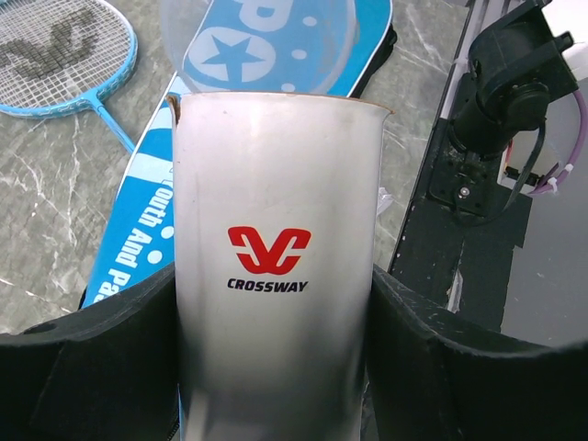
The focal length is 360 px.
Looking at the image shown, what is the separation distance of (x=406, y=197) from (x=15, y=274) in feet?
1.333

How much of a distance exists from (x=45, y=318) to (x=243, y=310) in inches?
13.04

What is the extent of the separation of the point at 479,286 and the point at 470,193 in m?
0.102

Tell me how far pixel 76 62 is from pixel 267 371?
1.620 ft

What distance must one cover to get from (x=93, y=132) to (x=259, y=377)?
1.363 ft

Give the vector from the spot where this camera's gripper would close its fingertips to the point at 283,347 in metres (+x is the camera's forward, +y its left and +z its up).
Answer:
(-0.057, -0.004, -0.014)

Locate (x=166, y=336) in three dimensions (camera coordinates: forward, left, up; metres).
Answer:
(0.107, 0.038, -0.034)

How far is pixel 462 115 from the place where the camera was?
398mm

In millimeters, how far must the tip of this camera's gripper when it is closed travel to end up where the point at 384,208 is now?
267

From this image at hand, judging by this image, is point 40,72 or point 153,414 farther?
point 40,72

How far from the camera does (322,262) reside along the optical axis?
0.090 meters

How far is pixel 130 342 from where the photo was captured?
84 mm

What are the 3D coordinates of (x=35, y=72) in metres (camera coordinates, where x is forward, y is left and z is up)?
(0.430, 0.311, 0.182)

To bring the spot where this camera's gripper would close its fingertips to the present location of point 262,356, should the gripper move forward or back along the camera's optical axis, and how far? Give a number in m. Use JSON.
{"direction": "back", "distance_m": 0.057}

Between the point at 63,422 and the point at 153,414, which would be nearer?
the point at 63,422

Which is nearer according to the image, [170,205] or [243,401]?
[243,401]

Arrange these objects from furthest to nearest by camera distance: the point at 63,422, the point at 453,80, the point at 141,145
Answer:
the point at 453,80 > the point at 141,145 > the point at 63,422

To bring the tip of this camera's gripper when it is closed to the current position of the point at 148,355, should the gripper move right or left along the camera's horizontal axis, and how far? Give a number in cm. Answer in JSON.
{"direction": "left", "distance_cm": 3.2}

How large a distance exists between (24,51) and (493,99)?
53.7 centimetres

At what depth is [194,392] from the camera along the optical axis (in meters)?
0.102

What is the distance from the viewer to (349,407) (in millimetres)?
108

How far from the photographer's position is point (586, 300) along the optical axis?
35.7 centimetres

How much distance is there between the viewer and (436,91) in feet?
1.521

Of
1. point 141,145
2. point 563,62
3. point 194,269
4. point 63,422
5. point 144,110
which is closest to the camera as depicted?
point 63,422

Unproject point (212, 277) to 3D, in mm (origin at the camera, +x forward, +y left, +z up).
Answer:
(90, 20, -14)

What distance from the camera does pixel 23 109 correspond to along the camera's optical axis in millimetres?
391

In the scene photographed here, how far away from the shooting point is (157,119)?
37.0cm
